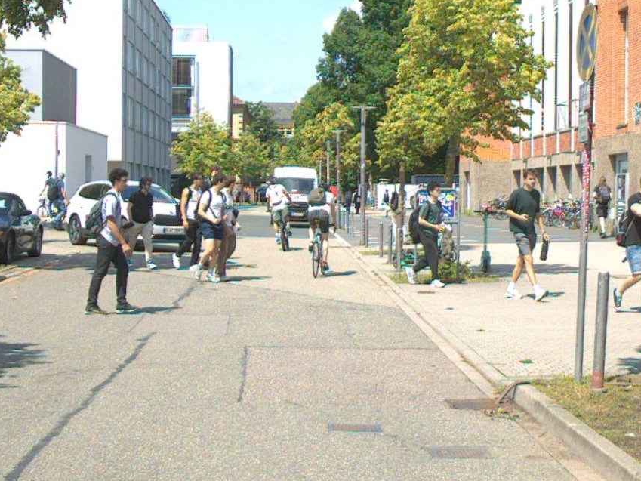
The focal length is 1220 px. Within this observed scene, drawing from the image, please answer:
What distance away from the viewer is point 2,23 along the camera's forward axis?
63.3 feet

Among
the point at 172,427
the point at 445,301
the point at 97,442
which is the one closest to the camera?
the point at 97,442

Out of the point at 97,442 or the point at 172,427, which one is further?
the point at 172,427

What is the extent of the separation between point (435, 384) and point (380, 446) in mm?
2883

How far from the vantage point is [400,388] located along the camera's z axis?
402 inches

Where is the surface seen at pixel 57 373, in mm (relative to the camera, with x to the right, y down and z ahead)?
(-2280, 1099, 10648)

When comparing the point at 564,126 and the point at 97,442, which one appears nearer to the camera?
the point at 97,442

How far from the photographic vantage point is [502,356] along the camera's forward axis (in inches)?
474

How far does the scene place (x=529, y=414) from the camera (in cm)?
912

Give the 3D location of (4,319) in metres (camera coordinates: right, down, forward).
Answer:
(-3.82, 0.90, 14.78)

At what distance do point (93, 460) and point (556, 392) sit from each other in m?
3.73

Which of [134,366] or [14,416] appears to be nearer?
[14,416]

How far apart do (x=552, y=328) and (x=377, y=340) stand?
232 cm

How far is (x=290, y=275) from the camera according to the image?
76.0 feet

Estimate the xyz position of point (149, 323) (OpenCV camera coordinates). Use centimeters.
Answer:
(-206, 95, 1470)

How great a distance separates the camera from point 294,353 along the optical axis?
40.9 ft

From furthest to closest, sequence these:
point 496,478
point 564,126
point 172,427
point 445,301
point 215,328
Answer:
point 564,126 > point 445,301 > point 215,328 > point 172,427 > point 496,478

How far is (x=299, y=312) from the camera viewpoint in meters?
16.2

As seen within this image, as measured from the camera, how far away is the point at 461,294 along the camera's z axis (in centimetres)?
1920

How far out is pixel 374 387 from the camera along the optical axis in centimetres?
1034

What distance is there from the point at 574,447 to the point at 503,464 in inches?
31.4

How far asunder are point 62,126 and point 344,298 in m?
44.0

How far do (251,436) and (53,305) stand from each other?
29.8ft
